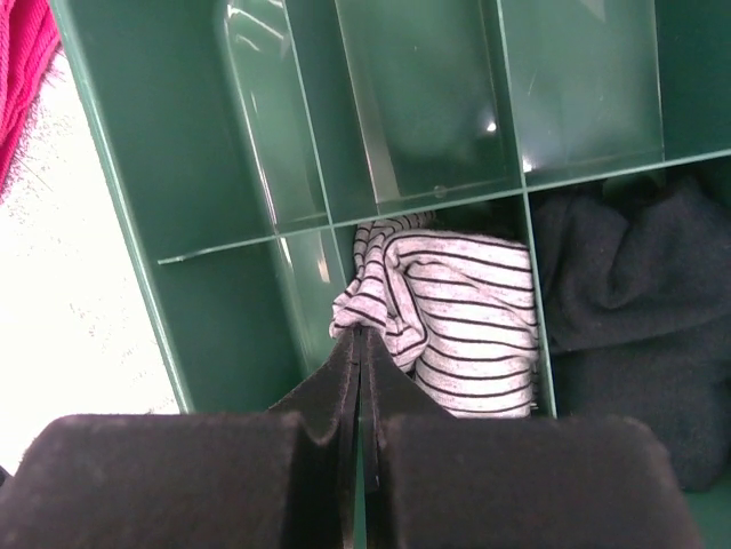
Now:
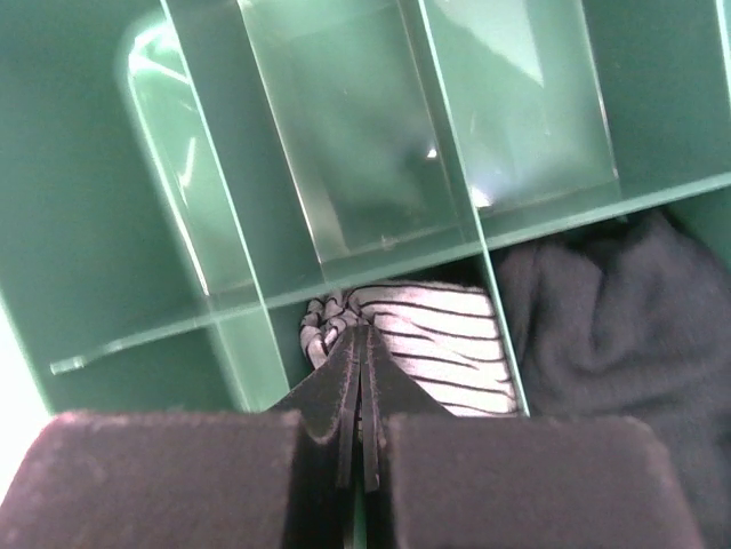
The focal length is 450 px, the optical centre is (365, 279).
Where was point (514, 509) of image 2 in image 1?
on the gripper
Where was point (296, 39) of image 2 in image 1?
out of view
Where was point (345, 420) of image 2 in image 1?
on the gripper
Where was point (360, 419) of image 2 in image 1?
on the gripper
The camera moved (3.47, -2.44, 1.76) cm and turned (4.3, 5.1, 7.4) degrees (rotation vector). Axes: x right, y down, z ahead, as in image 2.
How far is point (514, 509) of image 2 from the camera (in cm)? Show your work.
In image 1: it moves with the camera, so can't triangulate
Depth by eye ~ 3.0 cm
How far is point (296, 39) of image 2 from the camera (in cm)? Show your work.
In image 1: out of view, so can't triangulate
Depth by eye ~ 16.7 cm
